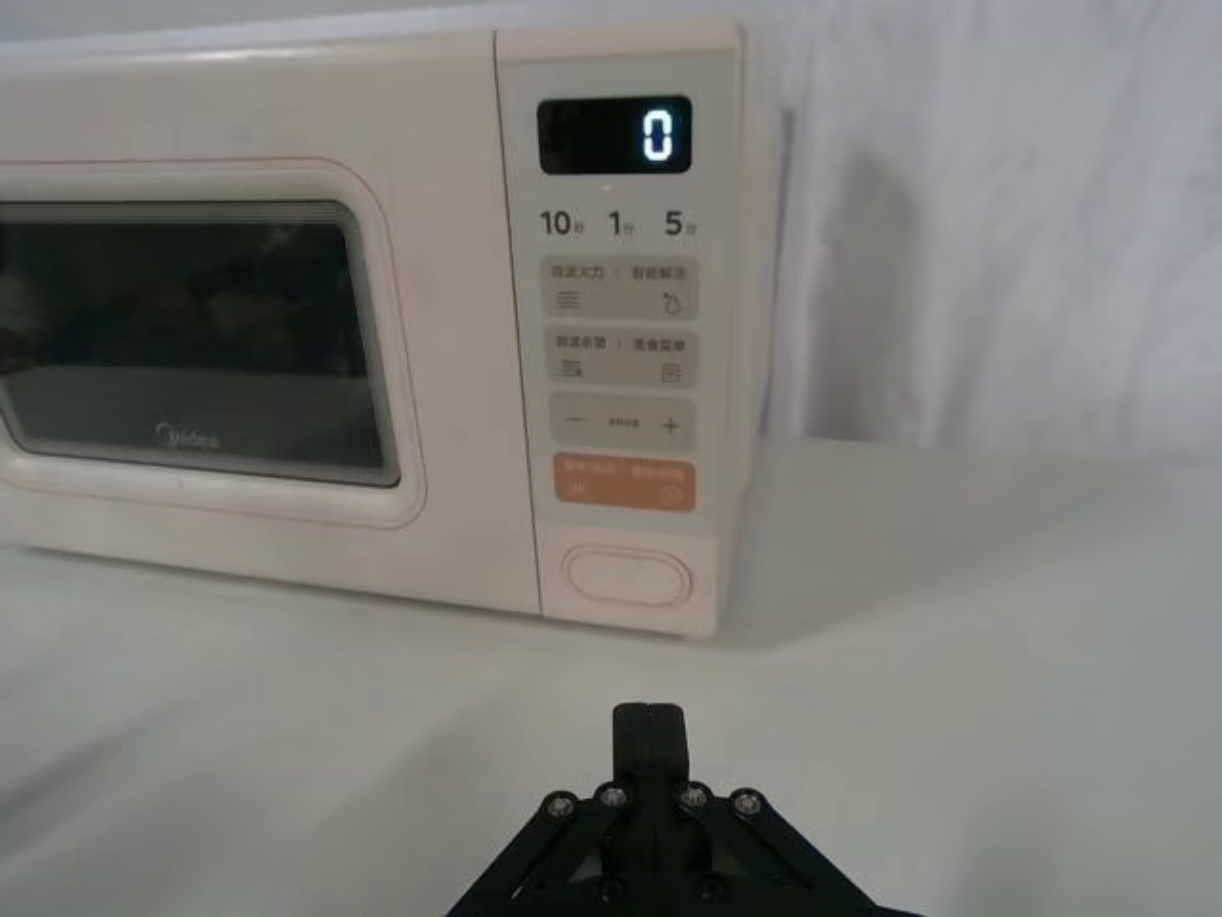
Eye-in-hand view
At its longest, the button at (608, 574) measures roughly six centimetres.
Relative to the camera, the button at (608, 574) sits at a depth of thirty-three centimetres.
